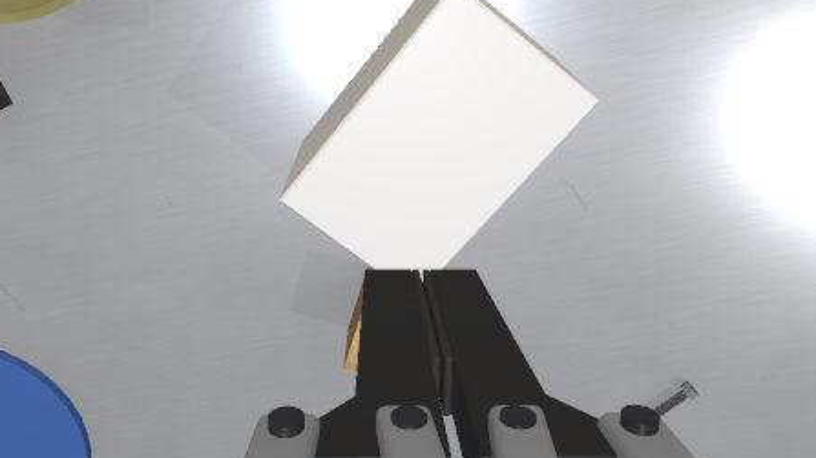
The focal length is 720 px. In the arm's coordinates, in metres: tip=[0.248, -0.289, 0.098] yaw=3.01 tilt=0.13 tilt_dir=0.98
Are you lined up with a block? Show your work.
Block: pixel (433, 132)
Where the gripper would land: (414, 181)
Gap right in the picture ≈ 0.005 m
Gap up in the picture ≈ 0.015 m
Picture right, in the arm's axes = (cos(yaw), sin(yaw)) = (cos(3.01), sin(3.01)) = (-0.991, 0.131)
Picture up, in the arm's axes = (-sin(yaw), cos(yaw)) = (-0.131, -0.991)
Move = gap right · picture right + gap up · picture up = 0.005 · (-0.991, 0.131) + 0.015 · (-0.131, -0.991) = (-0.007, -0.014) m
Target = tip + move = (0.248, -0.289) + (-0.007, -0.014) = (0.241, -0.303) m
Length of the move = √((-0.007)² + (-0.014)²) = 0.016 m
Lined up (within 0.02 m)? 0.016 < 0.02, so yes
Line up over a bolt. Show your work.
Bolt: pixel (676, 398)
Where the gripper would land: (414, 181)
Gap right in the picture ≈ 0.108 m
Gap up in the picture ≈ -0.112 m
Picture right, in the arm's axes = (cos(yaw), sin(yaw)) = (cos(3.01), sin(3.01)) = (-0.991, 0.131)
Picture up, in the arm's axes = (-sin(yaw), cos(yaw)) = (-0.131, -0.991)
Move = gap right · picture right + gap up · picture up = 0.108 · (-0.991, 0.131) + (-0.112) · (-0.131, -0.991) = (-0.092, 0.125) m
Target = tip + move = (0.248, -0.289) + (-0.092, 0.125) = (0.156, -0.164) m
Length of the move = √((-0.092)² + 0.125²) = 0.155 m
Already lined up (within 0.02 m)? 0.155 ≥ 0.02, so no
